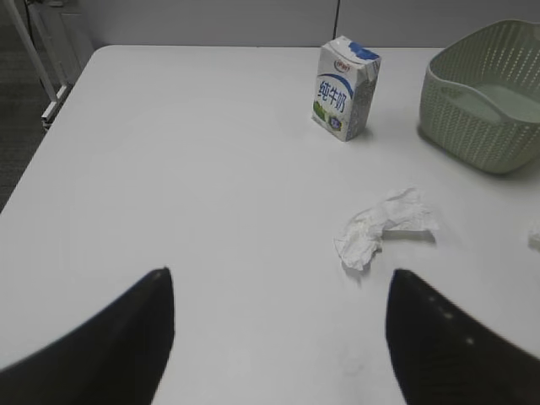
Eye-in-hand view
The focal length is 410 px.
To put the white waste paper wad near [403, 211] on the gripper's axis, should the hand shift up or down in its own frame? down
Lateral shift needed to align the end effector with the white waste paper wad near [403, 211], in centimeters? 13.2 cm to the right
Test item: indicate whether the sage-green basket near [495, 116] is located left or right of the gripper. right
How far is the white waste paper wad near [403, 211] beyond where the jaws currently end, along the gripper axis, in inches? approximately 11.7 in
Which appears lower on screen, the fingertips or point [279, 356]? point [279, 356]
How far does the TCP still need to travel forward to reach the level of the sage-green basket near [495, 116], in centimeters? approximately 33.4 cm
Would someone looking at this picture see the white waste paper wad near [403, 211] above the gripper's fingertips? yes
